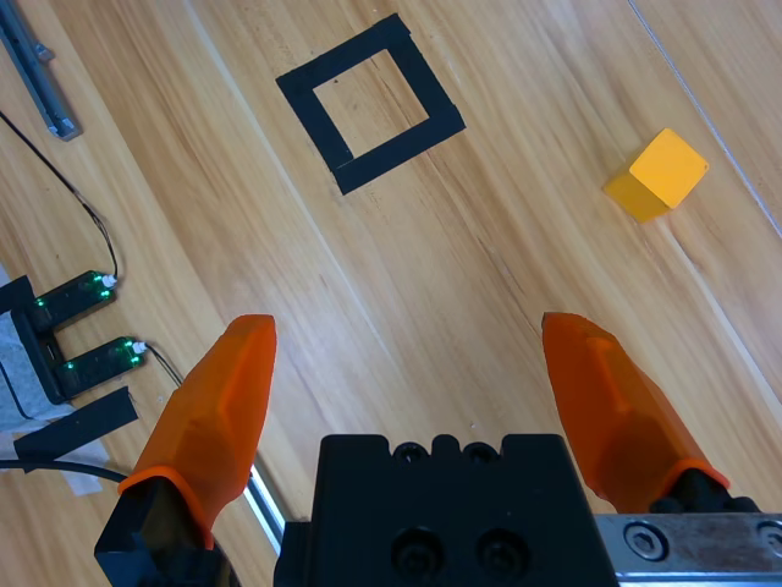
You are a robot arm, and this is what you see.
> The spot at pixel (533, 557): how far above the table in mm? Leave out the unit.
273
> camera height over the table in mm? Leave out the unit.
339
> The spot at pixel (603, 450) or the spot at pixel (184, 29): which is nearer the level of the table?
spot at pixel (184, 29)
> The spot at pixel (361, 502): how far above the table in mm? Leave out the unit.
266
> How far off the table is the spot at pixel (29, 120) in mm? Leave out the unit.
0
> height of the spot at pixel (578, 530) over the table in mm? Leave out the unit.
269
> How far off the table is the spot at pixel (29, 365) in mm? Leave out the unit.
19
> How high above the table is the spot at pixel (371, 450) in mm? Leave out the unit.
257
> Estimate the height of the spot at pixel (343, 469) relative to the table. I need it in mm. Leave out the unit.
261
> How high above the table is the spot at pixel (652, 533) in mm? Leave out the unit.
261
